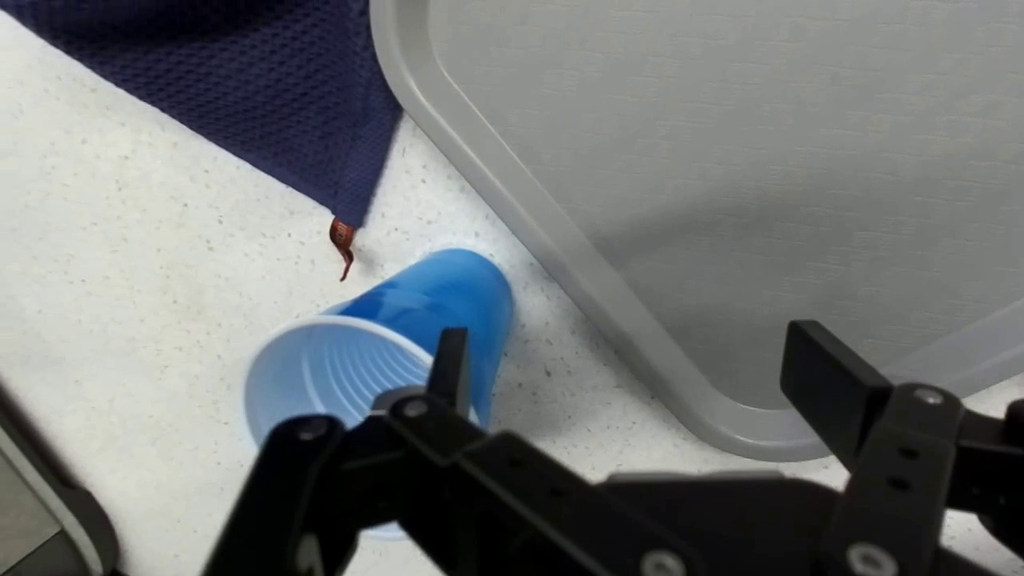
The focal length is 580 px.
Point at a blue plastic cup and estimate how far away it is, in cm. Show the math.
Pixel: (354, 353)
Endpoints: (257, 354), (506, 335)
Size in pixels = sqrt((506 - 257)**2 + (354 - 335)**2) = 250 px
Physical size ~ 10.4 cm
Distance = focal length * physical size / size in pixels = 580 * 10.4 / 250 = 24.1 cm
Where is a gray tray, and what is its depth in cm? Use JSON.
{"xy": [741, 157], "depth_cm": 24.7}
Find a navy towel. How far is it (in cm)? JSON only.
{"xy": [258, 69], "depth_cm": 25.9}
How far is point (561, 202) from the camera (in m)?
0.273
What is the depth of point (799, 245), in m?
0.257
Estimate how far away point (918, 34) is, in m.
0.217
